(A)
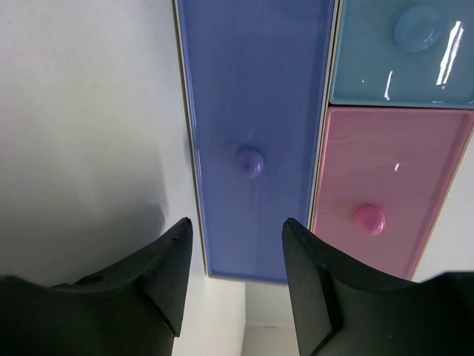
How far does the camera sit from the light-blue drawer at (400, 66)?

Roughly 0.146 metres.

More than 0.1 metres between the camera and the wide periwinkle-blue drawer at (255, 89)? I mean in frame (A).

Yes.

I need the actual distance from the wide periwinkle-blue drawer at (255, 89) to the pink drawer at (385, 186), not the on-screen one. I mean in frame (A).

Roughly 0.100 metres.

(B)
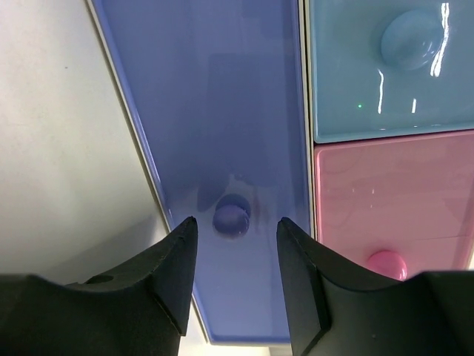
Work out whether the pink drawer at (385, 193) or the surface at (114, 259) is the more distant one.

The pink drawer at (385, 193).

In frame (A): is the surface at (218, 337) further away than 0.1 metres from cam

Yes.

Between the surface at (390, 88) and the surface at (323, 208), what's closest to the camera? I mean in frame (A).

The surface at (390, 88).

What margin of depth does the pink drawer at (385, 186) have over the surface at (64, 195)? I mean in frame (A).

Roughly 0.103 metres.

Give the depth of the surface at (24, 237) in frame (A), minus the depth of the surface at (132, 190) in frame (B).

-0.064 metres.

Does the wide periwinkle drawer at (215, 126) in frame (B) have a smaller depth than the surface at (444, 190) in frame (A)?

Yes.

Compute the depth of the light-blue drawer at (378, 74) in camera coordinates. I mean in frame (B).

Roughly 0.113 metres.

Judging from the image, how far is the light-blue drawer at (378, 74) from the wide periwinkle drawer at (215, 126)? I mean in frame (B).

Roughly 0.070 metres.

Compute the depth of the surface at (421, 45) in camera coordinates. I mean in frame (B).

Roughly 0.104 metres.

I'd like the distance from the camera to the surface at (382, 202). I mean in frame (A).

Roughly 0.187 metres.

